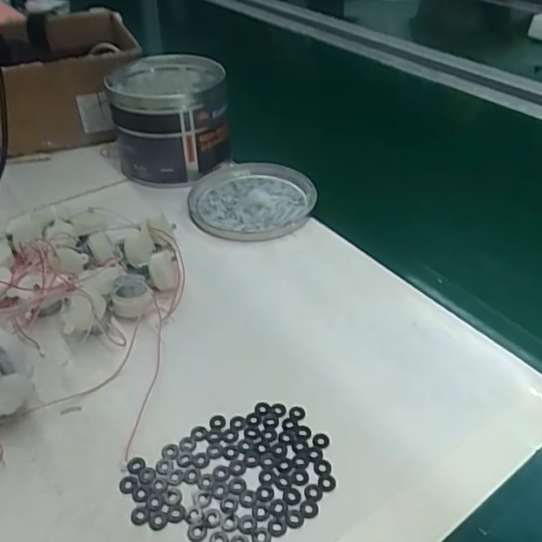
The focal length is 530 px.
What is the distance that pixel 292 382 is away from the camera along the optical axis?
0.369 meters

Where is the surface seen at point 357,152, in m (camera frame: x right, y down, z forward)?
(0.205, -0.281, 1.251)

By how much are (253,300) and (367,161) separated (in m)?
0.916

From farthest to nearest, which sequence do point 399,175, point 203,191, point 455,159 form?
point 399,175 → point 455,159 → point 203,191

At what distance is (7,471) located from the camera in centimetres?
32.0

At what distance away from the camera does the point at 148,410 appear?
356 millimetres

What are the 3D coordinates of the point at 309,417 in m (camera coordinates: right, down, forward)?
(0.026, 0.097, 0.350)

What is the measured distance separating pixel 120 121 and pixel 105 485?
1.193 ft

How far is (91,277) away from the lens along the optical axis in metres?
0.418

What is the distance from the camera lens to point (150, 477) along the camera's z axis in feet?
1.042

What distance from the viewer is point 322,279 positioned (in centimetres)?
45.1

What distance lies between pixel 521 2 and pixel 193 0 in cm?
80.4

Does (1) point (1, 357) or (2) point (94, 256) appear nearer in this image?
(1) point (1, 357)

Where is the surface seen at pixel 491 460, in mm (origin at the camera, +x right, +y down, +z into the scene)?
(135, 116, 325)

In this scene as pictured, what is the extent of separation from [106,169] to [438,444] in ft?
1.527

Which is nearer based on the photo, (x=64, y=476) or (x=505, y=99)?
(x=64, y=476)

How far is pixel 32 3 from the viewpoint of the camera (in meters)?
1.051

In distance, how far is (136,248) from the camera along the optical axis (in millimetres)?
460

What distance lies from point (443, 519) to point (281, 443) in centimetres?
10.3

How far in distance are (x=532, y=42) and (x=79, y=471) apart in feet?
3.784

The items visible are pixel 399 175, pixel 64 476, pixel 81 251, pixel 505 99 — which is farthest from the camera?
pixel 399 175

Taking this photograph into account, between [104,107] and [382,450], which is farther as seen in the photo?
[104,107]

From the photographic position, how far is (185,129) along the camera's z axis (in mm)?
532
